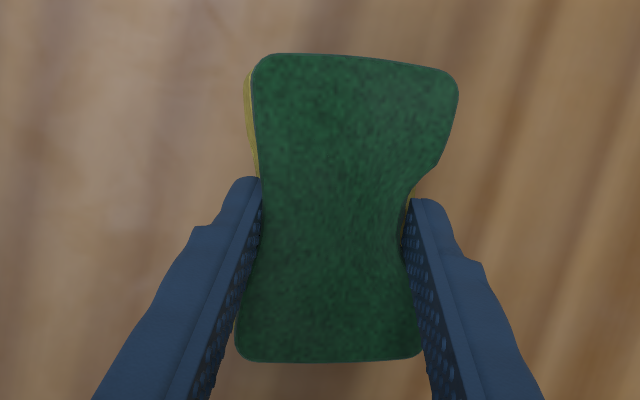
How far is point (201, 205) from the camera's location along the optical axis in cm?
22.7

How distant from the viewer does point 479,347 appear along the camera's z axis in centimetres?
9.8

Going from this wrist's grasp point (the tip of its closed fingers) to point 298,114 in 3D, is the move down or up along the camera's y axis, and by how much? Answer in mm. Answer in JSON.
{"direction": "up", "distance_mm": 28}

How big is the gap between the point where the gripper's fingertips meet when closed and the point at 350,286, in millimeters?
26

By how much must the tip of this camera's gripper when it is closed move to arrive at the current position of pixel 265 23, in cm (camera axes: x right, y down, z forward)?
(-2.9, -7.9, 4.8)

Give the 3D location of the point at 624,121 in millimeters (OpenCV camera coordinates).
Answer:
(150, -39, 248)

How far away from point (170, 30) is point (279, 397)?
0.584 feet

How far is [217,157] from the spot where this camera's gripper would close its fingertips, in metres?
0.08

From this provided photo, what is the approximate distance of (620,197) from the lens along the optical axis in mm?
256

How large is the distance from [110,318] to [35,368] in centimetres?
4.1

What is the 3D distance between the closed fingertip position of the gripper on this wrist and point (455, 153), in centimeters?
9.5

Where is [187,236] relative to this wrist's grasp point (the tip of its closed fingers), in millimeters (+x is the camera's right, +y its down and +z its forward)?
(-65, 13, 60)

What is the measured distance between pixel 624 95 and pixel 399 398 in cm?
18.7

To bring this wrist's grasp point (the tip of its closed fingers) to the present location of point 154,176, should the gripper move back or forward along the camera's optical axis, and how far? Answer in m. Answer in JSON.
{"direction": "forward", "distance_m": 0.053}

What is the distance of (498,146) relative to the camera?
0.24 m

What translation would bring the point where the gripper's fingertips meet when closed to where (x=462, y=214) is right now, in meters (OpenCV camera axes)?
(0.064, 0.003, 0.077)

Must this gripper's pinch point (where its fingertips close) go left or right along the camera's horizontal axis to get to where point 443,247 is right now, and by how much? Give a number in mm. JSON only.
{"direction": "right", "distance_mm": 27}

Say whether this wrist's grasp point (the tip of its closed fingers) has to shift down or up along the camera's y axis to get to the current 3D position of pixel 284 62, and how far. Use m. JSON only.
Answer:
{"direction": "up", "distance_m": 0.043}

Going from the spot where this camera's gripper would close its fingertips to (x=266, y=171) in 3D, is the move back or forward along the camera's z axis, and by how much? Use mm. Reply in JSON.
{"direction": "back", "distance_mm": 22}

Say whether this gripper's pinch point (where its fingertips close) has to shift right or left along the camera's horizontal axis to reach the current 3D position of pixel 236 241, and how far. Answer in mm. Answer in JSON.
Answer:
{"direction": "left", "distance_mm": 26}
